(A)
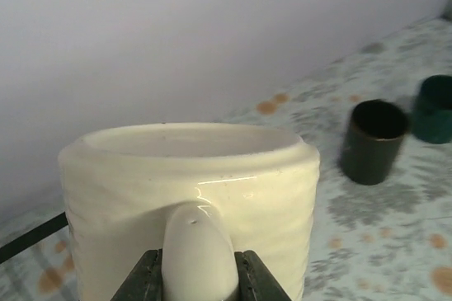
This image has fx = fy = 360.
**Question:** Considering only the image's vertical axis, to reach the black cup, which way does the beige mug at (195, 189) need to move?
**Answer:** up

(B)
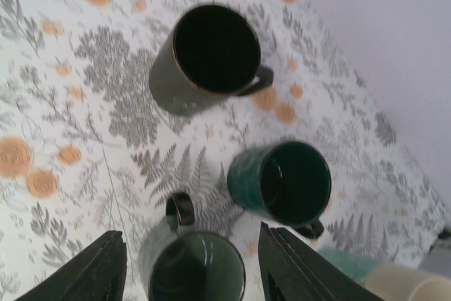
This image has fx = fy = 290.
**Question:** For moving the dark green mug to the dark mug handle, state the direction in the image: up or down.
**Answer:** up

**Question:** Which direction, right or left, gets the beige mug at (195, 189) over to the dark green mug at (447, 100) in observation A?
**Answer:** right

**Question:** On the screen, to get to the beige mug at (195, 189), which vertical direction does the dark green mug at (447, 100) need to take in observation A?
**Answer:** down

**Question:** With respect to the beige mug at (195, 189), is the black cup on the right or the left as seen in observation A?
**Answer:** right

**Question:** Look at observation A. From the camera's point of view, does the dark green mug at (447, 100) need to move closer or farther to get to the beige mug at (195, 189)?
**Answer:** closer

